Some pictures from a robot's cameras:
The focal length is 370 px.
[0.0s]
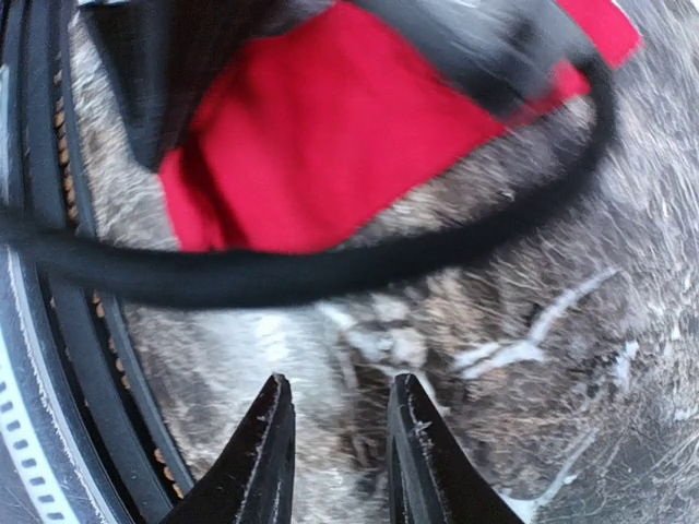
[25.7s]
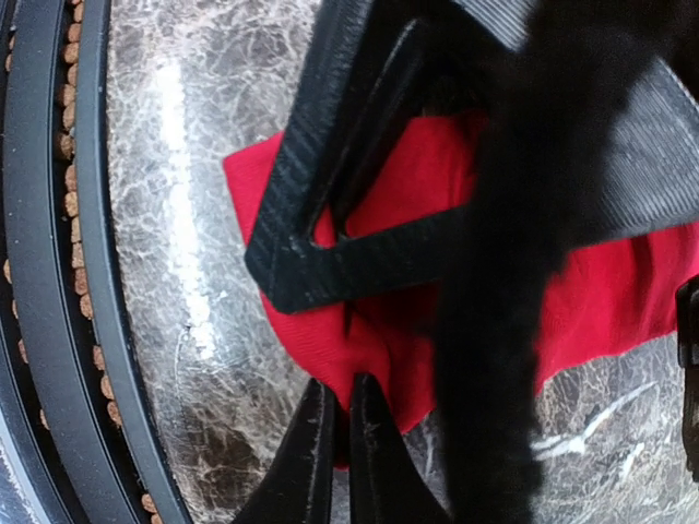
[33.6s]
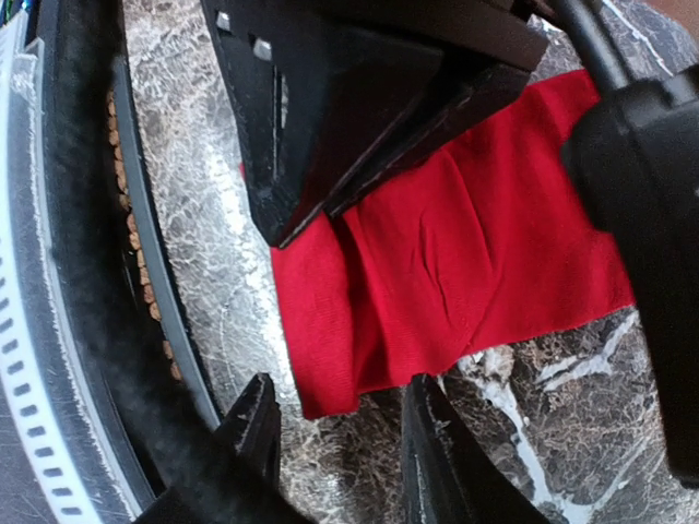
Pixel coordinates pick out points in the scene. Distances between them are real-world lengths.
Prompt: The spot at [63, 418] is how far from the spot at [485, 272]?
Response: ~0.18 meters

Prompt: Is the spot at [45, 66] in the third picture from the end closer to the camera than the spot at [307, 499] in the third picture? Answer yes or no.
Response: No

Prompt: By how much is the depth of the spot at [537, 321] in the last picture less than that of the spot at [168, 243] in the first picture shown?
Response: 0.02 meters

